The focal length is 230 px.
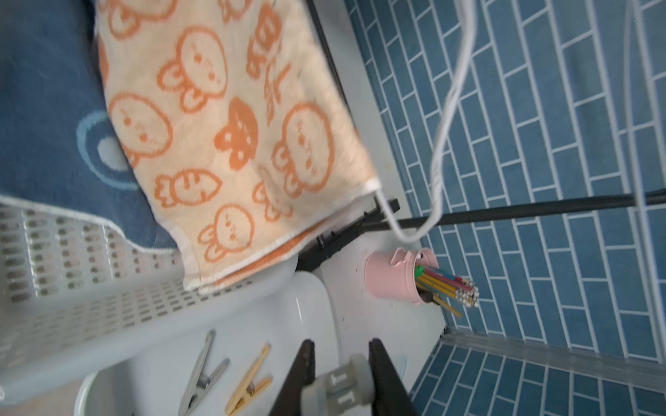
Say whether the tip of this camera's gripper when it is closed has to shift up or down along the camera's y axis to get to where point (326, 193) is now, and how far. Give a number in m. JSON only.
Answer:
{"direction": "up", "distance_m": 0.064}

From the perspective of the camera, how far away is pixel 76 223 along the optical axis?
22.7 cm

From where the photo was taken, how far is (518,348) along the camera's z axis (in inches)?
22.88

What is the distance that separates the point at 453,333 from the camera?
0.692 meters

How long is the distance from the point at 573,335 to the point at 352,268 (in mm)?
505

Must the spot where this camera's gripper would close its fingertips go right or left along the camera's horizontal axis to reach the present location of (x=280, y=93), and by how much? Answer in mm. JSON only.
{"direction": "left", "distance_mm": 36}

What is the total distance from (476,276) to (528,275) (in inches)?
4.27

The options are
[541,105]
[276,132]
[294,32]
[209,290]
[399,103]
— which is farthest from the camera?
[399,103]

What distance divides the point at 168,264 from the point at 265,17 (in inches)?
10.17

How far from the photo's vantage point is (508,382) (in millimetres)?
542

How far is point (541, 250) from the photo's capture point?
0.492m

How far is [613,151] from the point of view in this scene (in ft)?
1.285

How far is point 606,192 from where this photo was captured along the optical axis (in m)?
0.410

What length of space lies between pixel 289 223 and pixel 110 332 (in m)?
0.150

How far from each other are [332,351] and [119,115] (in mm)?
347

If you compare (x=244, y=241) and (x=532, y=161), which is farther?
(x=532, y=161)

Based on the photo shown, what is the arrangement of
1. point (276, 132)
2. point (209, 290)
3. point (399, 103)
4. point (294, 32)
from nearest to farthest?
point (294, 32) < point (276, 132) < point (209, 290) < point (399, 103)

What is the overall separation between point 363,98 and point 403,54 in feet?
0.441

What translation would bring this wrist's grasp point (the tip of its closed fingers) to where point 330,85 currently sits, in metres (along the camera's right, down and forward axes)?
(-0.004, -0.117, 0.033)

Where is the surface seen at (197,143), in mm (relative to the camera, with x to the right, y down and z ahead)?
(-129, -62, 217)

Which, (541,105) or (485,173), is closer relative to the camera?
(541,105)

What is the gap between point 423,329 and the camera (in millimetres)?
607

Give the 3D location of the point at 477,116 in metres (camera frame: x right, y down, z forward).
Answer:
(0.307, -0.200, 0.507)

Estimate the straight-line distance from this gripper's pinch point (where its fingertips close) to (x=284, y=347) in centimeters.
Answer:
29.5

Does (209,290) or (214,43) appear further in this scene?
(209,290)

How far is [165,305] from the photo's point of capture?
8.23 inches

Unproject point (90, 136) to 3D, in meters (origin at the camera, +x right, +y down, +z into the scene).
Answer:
(-0.213, -0.064, 0.201)
